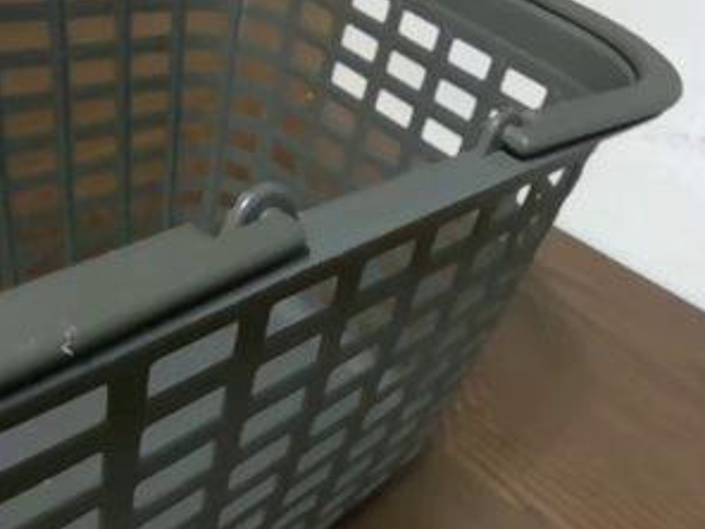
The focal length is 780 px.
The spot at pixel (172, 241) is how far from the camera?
About 5.8 inches
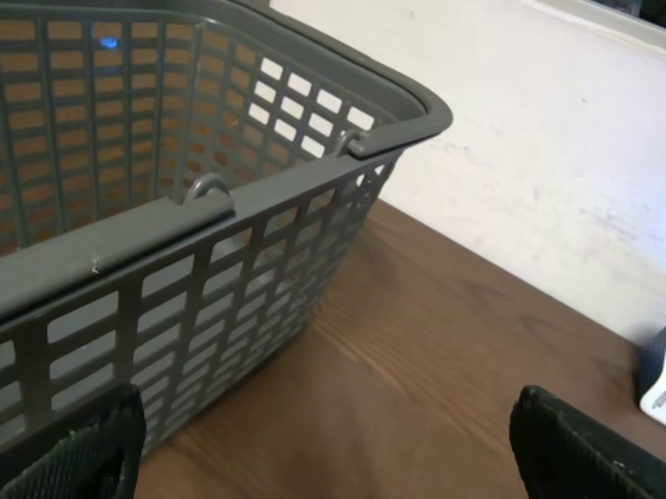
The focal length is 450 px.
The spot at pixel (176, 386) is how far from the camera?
About 10.7 inches
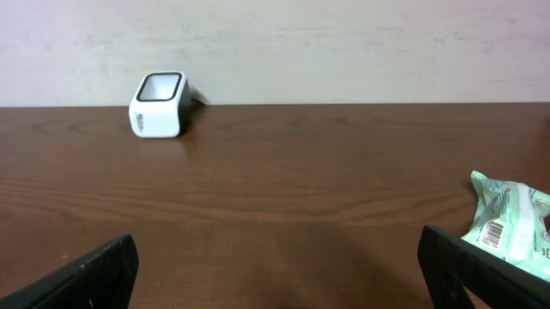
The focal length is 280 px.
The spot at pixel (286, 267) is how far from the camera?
About 10.9 inches
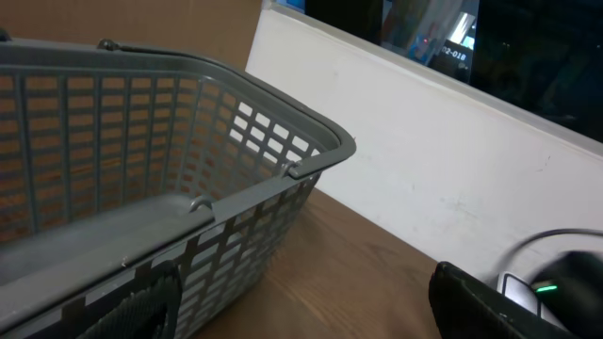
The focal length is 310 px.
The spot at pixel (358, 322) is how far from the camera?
About 19.3 inches
